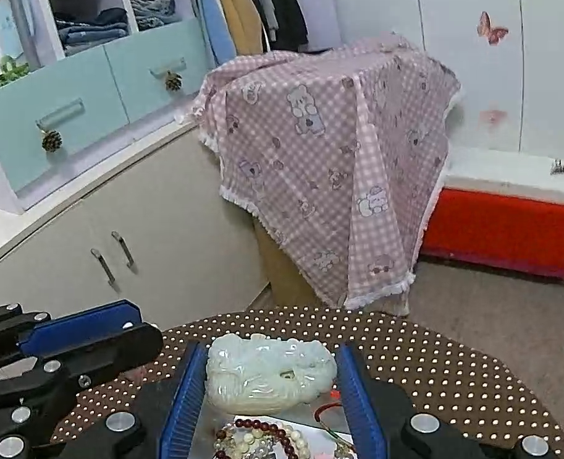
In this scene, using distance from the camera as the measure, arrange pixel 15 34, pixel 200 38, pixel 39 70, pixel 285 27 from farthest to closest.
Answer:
pixel 285 27 → pixel 200 38 → pixel 15 34 → pixel 39 70

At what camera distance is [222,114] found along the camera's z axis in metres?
1.03

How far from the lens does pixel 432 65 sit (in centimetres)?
113.6

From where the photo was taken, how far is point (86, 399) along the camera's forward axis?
0.34 m

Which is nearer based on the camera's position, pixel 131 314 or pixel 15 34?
pixel 131 314

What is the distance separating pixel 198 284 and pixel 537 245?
115.0 centimetres

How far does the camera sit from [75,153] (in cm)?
83.0

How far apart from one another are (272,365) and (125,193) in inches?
33.34

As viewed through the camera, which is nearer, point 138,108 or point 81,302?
point 81,302

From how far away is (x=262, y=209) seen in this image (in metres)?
1.16

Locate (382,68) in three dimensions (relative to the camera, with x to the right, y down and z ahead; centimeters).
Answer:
(26.4, -42.3, 91.5)

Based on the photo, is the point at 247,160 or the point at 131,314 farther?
the point at 247,160

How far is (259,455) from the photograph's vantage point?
0.866 feet

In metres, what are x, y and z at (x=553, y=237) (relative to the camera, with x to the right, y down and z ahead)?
(0.933, 0.011, 1.072)

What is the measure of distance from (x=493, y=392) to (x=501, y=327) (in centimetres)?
102.4

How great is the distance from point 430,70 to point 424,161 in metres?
0.31

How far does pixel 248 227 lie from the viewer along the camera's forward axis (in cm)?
127.3

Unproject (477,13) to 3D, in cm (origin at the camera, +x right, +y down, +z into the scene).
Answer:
(72.1, -80.5, 110.6)

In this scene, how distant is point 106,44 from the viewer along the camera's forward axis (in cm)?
83.1

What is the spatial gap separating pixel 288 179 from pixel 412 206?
0.42 meters

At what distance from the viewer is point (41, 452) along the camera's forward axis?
2.49 inches

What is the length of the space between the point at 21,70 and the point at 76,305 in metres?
0.64

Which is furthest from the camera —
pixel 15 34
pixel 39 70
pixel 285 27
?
pixel 285 27
